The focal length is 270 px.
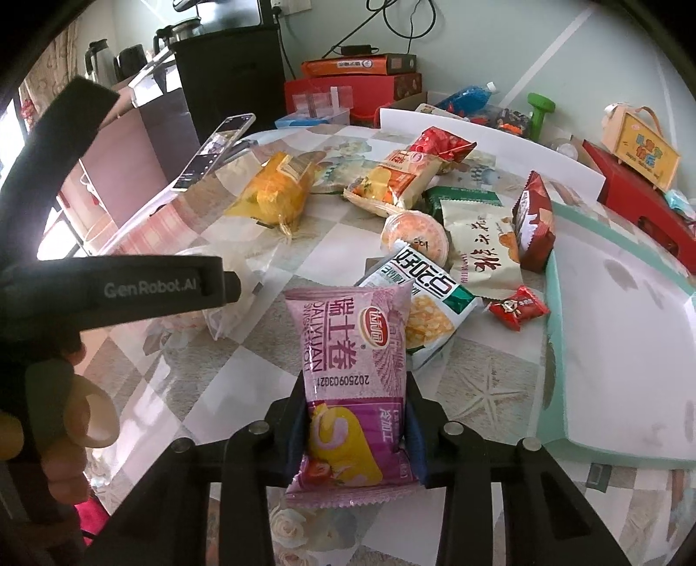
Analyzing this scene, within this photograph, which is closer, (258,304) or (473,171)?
(258,304)

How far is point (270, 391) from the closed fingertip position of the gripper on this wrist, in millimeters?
53

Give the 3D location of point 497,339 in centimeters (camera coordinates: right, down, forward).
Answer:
(9.4, 2.1, 15.5)

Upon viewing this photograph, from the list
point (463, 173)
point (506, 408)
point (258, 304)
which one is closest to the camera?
point (506, 408)

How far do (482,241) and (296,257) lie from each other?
144 millimetres

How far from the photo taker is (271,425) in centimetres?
7.8

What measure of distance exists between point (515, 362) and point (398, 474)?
0.11m

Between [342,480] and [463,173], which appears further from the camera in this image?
[463,173]

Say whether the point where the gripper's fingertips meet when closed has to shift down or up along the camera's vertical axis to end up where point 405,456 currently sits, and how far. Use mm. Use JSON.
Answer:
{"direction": "down", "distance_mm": 18}

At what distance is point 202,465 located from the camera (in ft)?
0.20

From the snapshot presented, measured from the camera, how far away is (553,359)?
4.85 inches

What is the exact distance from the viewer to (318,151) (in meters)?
0.33

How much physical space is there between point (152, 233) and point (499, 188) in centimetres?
37.9

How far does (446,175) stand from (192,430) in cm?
34.4

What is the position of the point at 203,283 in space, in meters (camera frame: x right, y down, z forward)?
(-0.053, -0.008, 0.084)

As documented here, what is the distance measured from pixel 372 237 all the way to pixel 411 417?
0.529 feet

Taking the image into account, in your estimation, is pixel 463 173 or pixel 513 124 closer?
pixel 463 173

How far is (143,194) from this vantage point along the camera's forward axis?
597mm

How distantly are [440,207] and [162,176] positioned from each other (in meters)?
0.88

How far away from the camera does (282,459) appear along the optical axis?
0.219 ft

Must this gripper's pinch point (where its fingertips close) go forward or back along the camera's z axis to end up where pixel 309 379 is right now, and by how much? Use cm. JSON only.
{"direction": "back", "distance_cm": 3.0}

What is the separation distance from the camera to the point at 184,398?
0.14 m

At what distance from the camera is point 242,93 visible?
0.45 m

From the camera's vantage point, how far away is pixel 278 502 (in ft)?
0.35

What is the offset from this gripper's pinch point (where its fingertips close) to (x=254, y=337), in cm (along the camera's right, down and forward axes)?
(-6.6, -1.6, 4.0)

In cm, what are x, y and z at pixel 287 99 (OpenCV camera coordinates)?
(-17.3, -55.2, 53.8)

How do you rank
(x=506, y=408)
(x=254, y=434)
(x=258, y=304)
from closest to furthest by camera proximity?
(x=254, y=434) → (x=506, y=408) → (x=258, y=304)
